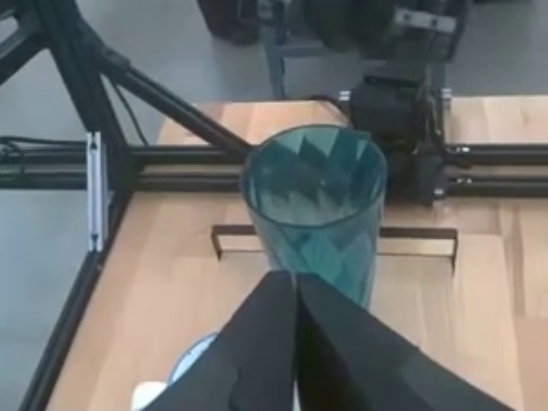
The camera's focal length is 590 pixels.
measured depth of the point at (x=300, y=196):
426mm
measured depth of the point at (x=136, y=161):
821mm
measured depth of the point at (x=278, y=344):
77mm
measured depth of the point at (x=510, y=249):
687mm
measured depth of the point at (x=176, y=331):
661mm
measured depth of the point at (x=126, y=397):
613mm
